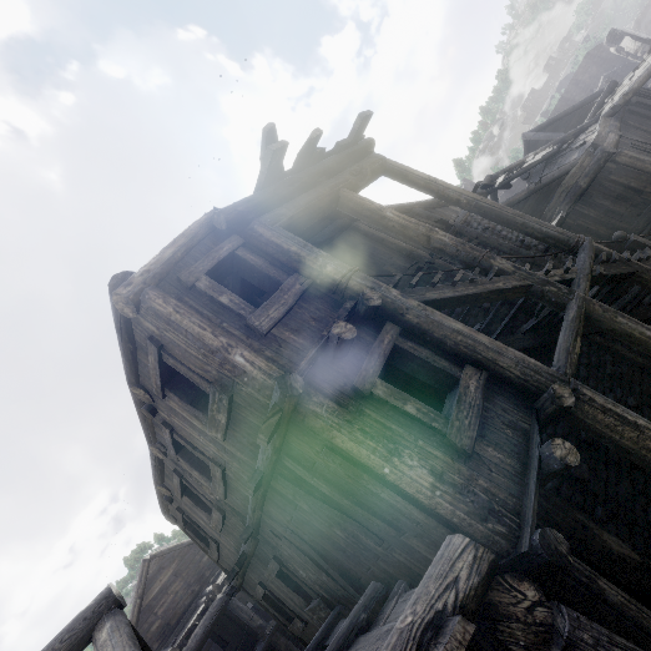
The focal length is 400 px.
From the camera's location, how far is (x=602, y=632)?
311 centimetres

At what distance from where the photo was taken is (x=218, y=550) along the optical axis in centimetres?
1046

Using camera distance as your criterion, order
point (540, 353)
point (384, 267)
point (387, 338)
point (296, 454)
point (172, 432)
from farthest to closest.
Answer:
1. point (384, 267)
2. point (540, 353)
3. point (172, 432)
4. point (387, 338)
5. point (296, 454)

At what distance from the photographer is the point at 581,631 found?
307 cm

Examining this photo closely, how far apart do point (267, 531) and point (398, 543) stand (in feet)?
10.7

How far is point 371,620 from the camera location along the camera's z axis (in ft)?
15.4

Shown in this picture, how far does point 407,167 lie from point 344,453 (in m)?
7.21

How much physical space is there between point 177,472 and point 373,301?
19.7ft

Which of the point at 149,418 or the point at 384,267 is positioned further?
the point at 384,267

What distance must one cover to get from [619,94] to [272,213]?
1892 centimetres

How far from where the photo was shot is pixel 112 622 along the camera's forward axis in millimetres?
5856

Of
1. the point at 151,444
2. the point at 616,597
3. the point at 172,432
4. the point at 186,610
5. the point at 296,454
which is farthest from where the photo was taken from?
the point at 186,610

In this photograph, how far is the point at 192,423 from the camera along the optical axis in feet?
21.5

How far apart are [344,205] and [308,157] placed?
1.13m

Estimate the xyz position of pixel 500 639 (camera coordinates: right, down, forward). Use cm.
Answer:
(134, 239, 312)

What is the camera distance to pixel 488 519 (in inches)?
156

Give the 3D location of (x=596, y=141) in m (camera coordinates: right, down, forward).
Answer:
(10.04, -6.83, 14.26)

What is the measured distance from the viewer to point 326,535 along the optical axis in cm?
604

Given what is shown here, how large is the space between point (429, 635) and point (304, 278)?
4447mm

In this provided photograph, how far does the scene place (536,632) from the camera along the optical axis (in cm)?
318

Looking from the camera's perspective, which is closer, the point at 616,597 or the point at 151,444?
the point at 616,597

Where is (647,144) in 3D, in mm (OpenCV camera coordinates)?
(12584, -7105, 14987)

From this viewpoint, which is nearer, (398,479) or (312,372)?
(398,479)
